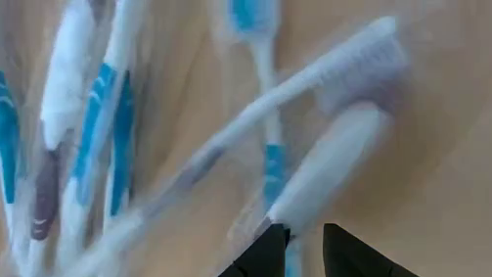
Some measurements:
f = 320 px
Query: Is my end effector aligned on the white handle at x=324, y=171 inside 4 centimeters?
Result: yes
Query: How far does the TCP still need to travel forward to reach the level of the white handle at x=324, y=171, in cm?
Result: 1.0 centimeters
